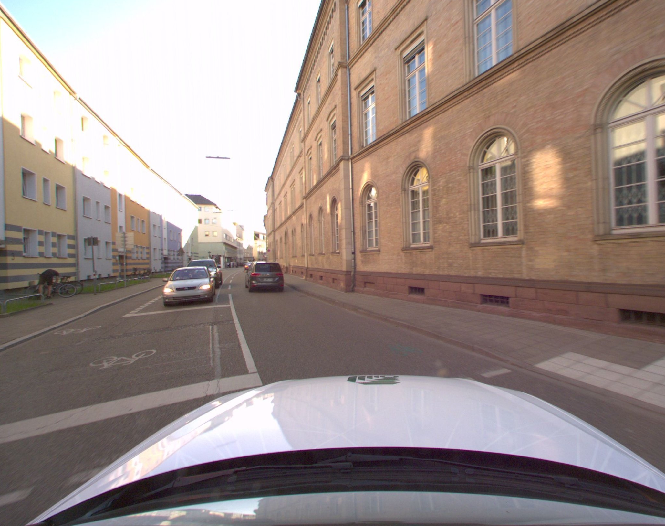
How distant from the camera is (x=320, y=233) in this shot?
1932 centimetres

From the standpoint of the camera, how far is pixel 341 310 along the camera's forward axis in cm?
1023

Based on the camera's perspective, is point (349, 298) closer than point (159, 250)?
Yes

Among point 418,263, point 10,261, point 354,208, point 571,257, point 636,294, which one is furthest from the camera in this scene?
point 10,261

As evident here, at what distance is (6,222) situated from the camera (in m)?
15.2

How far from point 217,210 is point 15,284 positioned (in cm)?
7088

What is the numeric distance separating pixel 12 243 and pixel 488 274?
60.0 ft

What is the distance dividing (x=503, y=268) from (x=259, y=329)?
5963 millimetres

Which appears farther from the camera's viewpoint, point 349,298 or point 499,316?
point 349,298

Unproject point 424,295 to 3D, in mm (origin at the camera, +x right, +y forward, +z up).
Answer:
(2991, 9764, -1022)

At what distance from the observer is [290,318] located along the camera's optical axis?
8.82 metres

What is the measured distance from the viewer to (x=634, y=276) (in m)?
4.86

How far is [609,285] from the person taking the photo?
203 inches

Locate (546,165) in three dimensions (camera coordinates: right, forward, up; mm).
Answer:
(4573, 6120, 2045)

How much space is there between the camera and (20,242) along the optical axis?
16.1m

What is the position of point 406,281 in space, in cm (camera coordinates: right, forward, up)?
(259, 1056, -63)

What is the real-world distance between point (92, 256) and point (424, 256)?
79.1 feet

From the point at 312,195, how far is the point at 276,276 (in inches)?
270

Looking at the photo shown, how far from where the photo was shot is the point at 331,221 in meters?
16.6

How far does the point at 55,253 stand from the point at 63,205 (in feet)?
10.6

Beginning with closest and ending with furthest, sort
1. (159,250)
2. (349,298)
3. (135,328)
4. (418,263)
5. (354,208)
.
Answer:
(135,328) → (418,263) → (349,298) → (354,208) → (159,250)

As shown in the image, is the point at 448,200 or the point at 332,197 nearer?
the point at 448,200

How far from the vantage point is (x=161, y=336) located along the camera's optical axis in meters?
7.42
